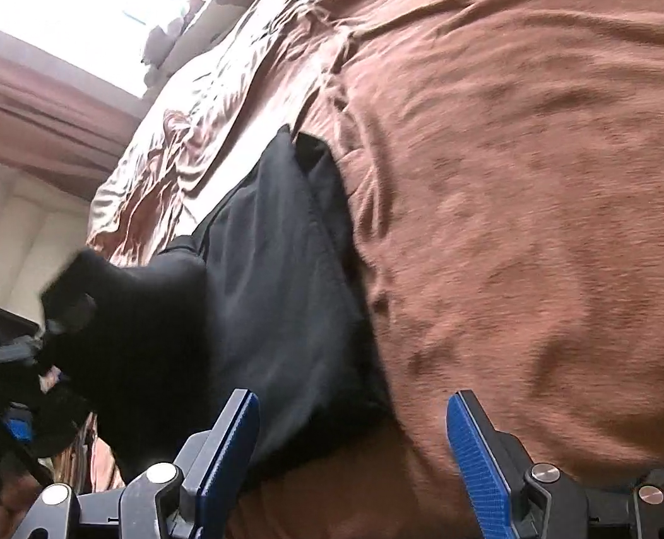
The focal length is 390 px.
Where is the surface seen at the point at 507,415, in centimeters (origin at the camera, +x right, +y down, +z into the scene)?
(8.0, 6.6, 16.0)

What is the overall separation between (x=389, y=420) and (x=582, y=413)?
10.6cm

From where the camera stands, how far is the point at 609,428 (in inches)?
5.11

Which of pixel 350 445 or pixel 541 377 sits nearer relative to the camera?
pixel 541 377

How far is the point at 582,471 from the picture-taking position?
5.23 inches

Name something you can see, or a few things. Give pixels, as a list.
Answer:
- dark panel [289,302]
- cover [579,188]

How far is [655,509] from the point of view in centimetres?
4.5

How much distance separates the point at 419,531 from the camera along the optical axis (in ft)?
0.567

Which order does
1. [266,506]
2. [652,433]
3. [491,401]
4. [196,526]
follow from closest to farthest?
[196,526] < [652,433] < [491,401] < [266,506]

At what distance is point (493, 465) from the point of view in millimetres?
71

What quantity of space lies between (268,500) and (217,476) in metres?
0.219

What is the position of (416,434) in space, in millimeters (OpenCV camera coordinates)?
(43, 86, 191)

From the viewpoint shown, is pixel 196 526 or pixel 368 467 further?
pixel 368 467

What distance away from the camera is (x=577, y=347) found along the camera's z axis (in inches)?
5.96

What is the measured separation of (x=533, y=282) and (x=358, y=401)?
0.362 ft

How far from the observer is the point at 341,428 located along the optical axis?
0.214 metres

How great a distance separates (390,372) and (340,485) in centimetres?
7.7

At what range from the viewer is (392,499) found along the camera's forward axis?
0.188m
